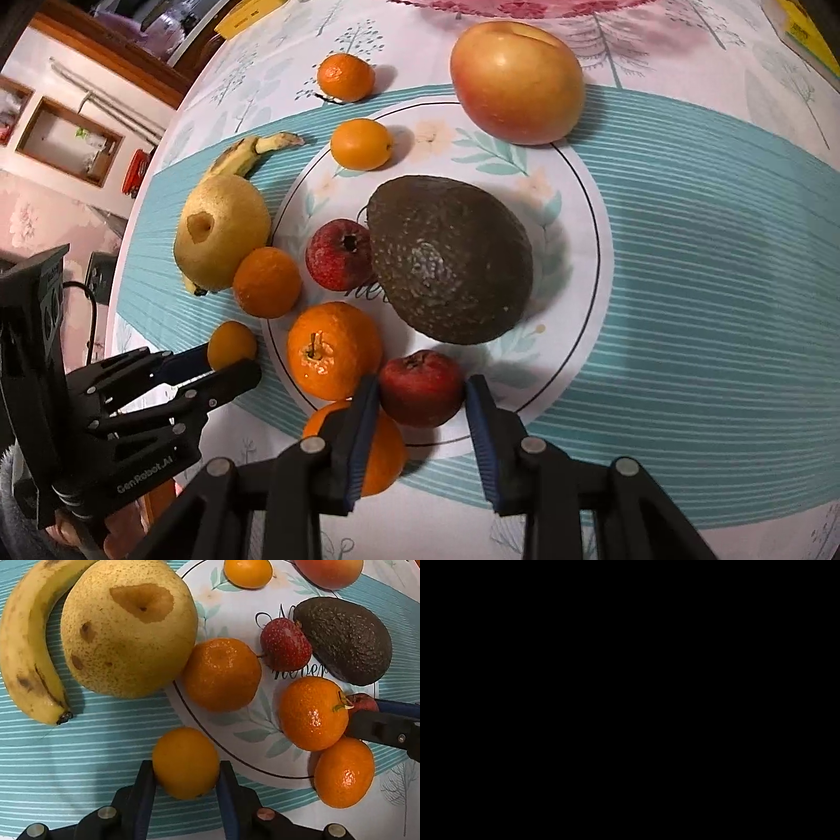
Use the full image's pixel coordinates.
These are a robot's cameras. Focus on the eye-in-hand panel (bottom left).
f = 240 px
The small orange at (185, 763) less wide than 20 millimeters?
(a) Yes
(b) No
(b) No
